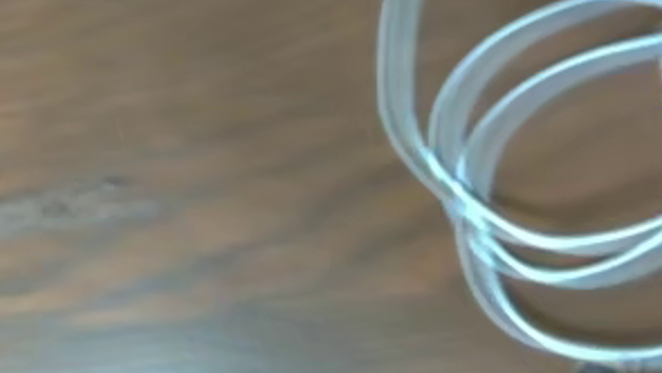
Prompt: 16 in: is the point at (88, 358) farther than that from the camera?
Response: No

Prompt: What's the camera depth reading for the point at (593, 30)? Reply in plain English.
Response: It's roughly 10.4 in from the lens.

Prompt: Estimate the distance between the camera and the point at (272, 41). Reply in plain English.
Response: Depth: 10.5 in.

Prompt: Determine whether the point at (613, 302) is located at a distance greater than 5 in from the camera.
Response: Yes

